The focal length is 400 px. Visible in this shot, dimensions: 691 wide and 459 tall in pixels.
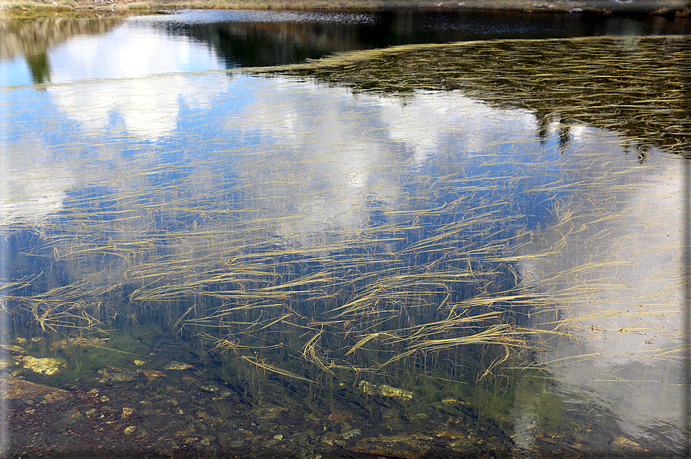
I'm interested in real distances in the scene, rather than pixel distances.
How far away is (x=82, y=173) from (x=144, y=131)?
1865 mm

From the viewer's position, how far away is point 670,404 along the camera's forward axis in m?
2.21

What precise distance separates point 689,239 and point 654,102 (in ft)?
19.2

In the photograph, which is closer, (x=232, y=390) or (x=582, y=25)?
(x=232, y=390)

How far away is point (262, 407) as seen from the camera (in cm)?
219

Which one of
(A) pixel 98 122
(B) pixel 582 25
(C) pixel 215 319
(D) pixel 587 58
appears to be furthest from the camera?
(B) pixel 582 25

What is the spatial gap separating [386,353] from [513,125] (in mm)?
5724

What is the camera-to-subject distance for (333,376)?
2363mm

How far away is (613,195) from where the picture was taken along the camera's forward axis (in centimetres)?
450

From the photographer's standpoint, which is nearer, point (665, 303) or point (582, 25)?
point (665, 303)

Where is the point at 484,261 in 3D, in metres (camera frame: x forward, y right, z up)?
(3.44, 1.20, -0.28)

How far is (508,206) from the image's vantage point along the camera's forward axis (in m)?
4.38

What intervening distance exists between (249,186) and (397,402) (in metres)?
3.35

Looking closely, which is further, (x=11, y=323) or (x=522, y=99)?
(x=522, y=99)

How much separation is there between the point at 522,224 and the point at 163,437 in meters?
3.54

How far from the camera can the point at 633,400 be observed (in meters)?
2.24

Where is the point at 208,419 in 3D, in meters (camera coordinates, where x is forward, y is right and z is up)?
(2.12, -0.73, -1.01)

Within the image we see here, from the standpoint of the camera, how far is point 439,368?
2.43 meters

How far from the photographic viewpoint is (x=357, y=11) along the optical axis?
35812 millimetres

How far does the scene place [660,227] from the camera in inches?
152

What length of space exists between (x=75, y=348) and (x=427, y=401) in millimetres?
2259

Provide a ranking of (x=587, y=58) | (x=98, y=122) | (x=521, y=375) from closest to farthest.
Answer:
(x=521, y=375) → (x=98, y=122) → (x=587, y=58)

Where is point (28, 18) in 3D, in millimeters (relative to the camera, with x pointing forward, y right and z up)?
(25219, -20095, 13389)
